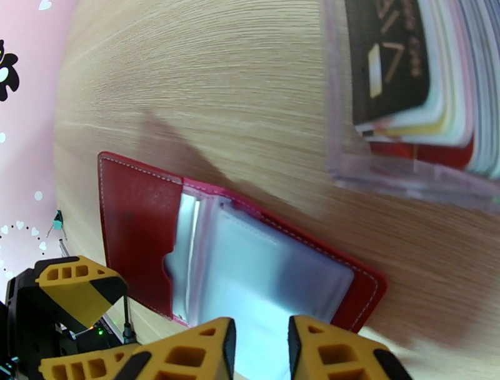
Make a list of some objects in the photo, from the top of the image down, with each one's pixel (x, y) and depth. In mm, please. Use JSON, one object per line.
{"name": "clear plastic box", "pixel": [352, 164], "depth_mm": 86}
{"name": "red leather card holder", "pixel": [140, 202], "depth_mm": 129}

